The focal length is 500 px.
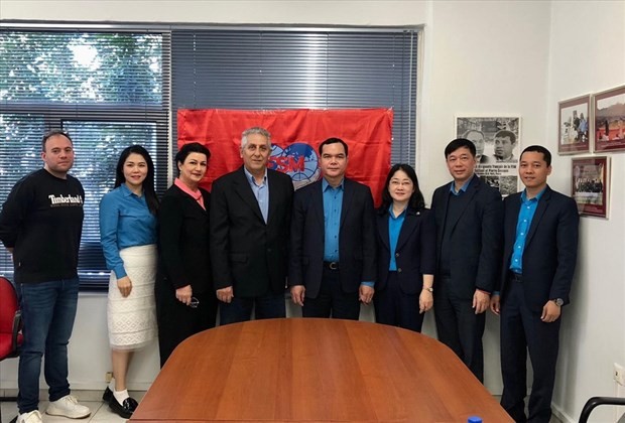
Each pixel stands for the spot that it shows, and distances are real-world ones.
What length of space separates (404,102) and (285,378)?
224 cm

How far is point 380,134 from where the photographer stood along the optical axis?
3338 mm

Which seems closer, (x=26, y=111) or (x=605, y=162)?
(x=605, y=162)

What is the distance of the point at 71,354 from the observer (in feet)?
11.0

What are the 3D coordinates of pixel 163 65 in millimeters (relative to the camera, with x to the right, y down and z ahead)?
(-1002, -982, 3350)

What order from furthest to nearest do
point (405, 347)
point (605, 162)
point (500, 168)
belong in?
1. point (500, 168)
2. point (605, 162)
3. point (405, 347)

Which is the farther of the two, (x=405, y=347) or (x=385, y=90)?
(x=385, y=90)

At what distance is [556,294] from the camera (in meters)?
2.65

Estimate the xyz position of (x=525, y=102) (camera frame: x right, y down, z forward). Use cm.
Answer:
(140, -72, 327)

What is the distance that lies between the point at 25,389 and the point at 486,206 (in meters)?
2.84

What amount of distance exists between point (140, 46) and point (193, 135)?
70cm

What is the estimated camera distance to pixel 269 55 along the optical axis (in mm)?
3379

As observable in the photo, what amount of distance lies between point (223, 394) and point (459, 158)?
2.01 meters

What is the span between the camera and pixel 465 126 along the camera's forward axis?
325cm

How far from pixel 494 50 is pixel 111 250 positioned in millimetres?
2713

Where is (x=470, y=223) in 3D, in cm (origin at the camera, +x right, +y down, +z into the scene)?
(93, 7, 292)

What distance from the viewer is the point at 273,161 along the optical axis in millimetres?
3311

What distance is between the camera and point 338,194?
3.03 metres

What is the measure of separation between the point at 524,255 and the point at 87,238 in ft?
9.14

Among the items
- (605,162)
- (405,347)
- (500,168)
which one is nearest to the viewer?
(405,347)

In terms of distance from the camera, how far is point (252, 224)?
9.53ft

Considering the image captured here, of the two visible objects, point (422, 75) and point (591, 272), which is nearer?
point (591, 272)

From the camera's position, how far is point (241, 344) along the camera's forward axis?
2.08m
